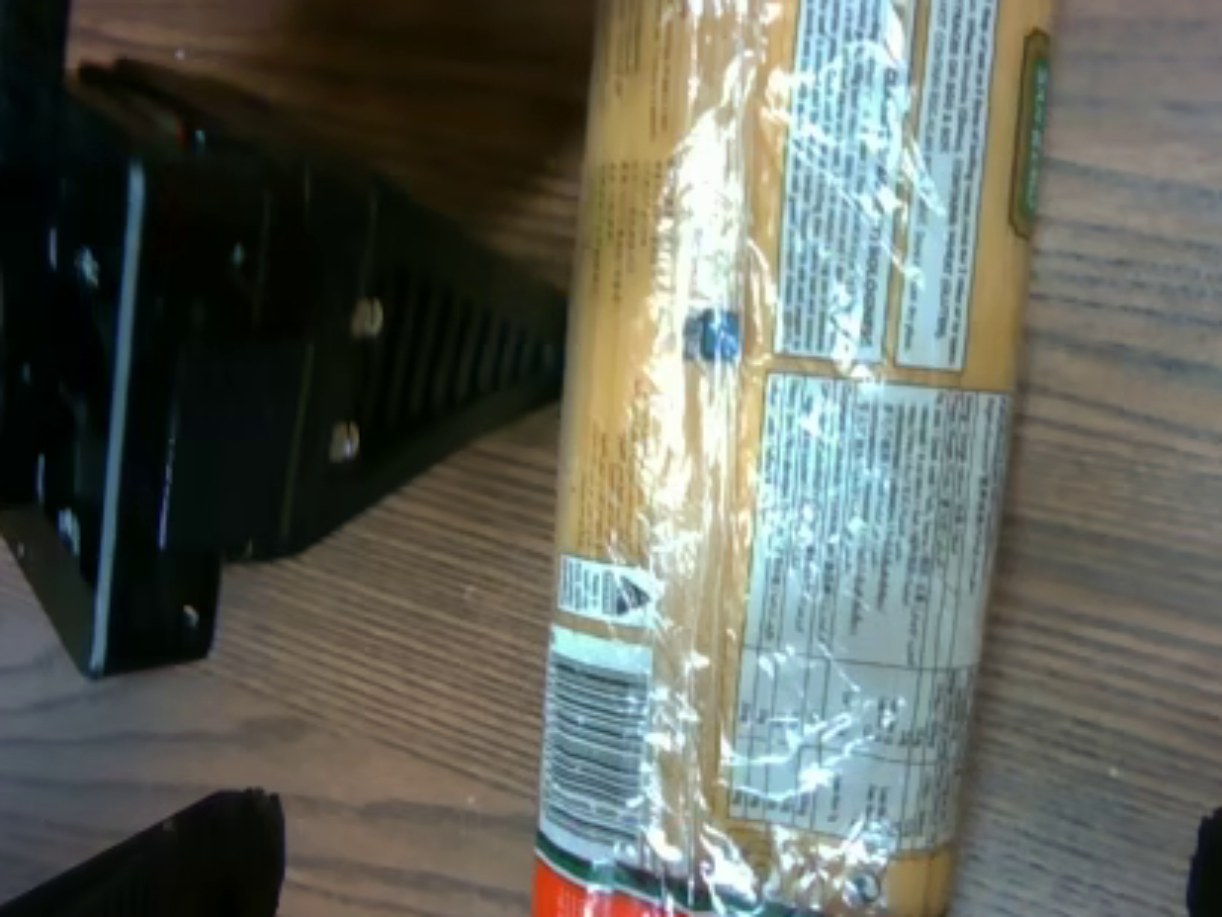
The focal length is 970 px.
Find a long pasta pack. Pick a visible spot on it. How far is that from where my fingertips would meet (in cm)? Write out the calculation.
Where the fingertips would meet: pixel (733, 848), depth ≈ 9.5 cm
Long pasta pack: pixel (820, 93), depth ≈ 15.7 cm
Ahead = object depth − fingertip depth = 15.7 − 9.5 = 6.2 cm
Right of the fingertips ≈ 1.4 cm
Down from the fingertips ≈ -10.0 cm
Straight-line distance = √(ahead² + right² + down²) = √(6.2² + 1.4² + (-10.0)²) = 11.8 cm
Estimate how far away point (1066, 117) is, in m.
0.18
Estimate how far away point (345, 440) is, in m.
0.15
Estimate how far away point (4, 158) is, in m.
0.11
